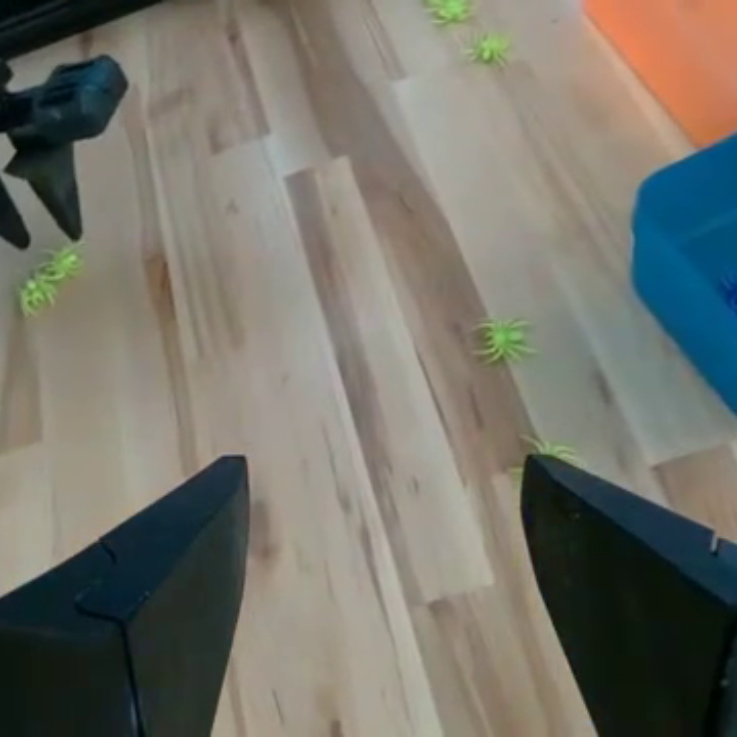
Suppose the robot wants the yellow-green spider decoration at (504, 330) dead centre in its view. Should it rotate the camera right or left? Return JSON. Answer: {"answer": "right"}
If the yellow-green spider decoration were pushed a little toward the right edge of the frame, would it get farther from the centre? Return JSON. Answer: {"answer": "yes"}
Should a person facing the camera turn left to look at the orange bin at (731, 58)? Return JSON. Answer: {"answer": "yes"}
